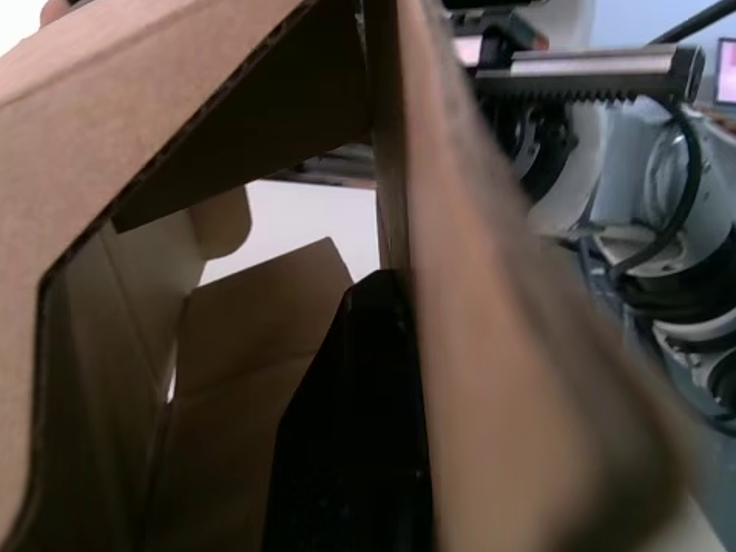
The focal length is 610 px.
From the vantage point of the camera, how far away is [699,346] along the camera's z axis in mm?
338

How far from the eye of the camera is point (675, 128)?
10.33 inches

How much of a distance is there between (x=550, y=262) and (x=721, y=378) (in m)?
0.349

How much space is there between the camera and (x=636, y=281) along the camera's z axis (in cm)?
31.1

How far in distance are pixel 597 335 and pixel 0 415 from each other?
0.050 m

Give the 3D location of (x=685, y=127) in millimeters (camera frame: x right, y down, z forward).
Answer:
(134, -63, 255)

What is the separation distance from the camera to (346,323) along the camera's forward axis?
0.248ft

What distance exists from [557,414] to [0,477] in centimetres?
4.6

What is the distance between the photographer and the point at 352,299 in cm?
8.0

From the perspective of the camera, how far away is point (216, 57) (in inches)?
1.98

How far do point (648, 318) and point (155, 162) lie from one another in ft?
1.084

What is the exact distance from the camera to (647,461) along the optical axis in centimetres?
4.1

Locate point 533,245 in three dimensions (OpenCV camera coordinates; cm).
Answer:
(1.4, -0.3, 5.1)

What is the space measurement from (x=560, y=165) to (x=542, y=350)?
156mm

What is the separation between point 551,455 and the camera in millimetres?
43

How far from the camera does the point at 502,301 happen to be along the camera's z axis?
48mm

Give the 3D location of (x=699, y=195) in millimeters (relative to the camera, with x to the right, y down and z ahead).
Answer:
(149, -37, 274)
